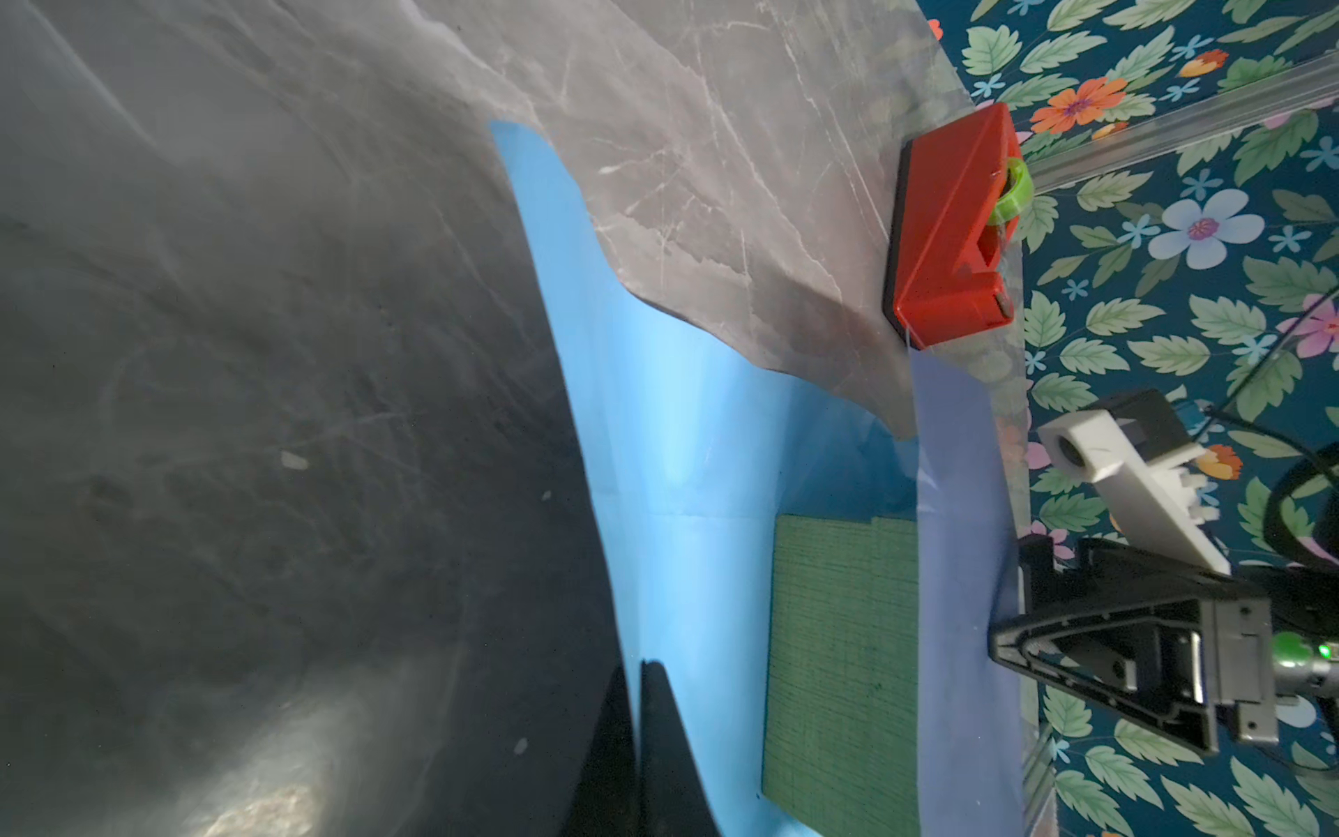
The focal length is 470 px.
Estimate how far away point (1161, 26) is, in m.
0.478
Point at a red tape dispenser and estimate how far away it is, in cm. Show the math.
Pixel: (964, 181)
Edges: (944, 340), (975, 112)
Apparent size = √((975 − 944)² + (340 − 112)²) = 230 px
Physical size ≈ 15.8 cm
Depth = focal length × physical size / apparent size = 470 × 15.8 / 230 = 32.3 cm
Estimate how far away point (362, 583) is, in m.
0.121
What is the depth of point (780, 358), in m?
0.252
